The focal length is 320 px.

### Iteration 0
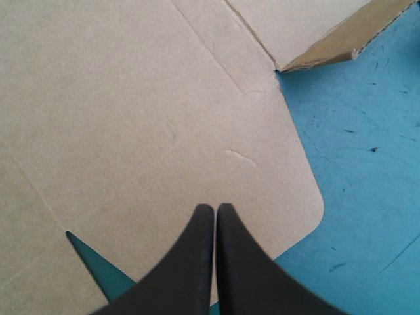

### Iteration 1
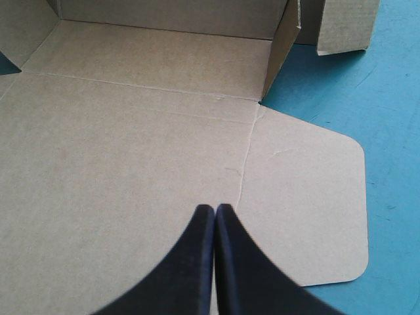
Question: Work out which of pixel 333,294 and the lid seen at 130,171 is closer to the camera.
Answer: Pixel 333,294

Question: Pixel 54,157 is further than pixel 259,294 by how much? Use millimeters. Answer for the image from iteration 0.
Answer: About 158 mm

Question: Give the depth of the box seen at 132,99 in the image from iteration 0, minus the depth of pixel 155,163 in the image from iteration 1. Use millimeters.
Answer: -68 mm

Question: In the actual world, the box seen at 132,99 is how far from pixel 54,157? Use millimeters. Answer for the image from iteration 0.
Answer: About 66 mm

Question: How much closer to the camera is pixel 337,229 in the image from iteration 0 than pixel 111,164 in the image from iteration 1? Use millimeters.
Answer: 77 mm

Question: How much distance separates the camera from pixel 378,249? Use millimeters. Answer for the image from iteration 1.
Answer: About 243 mm

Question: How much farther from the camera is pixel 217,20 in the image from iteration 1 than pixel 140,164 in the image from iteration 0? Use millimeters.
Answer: 152 mm

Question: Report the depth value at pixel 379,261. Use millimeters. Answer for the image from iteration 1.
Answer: About 238 mm

